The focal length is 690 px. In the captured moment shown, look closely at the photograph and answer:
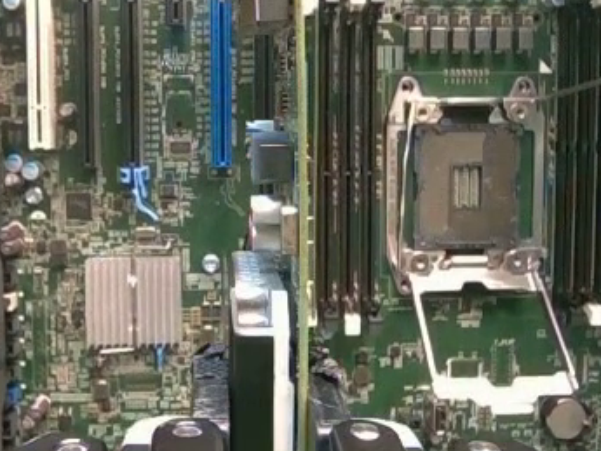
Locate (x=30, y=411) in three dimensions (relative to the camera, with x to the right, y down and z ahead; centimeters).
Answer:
(-12.5, 8.7, 31.5)

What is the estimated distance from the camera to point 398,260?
33.2 cm

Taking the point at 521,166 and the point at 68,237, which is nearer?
the point at 68,237

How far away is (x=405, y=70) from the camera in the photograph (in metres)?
0.324

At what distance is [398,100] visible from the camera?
1.062ft

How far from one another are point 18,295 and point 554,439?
27.0 cm

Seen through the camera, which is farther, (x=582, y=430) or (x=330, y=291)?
(x=582, y=430)

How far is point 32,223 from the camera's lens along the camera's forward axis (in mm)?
311

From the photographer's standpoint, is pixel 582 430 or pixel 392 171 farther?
pixel 582 430

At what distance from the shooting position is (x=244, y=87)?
12.37 inches

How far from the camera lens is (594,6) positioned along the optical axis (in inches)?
12.48

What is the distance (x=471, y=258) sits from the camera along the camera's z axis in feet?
1.101

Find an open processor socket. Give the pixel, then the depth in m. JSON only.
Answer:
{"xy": [467, 178], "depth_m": 0.333}

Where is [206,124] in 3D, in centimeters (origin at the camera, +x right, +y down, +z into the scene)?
(-4.4, -4.7, 31.5)

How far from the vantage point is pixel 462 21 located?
12.72 inches

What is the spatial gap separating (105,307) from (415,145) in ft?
0.536

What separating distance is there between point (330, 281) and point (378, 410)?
7.0 centimetres

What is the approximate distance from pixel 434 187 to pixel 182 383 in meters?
0.152
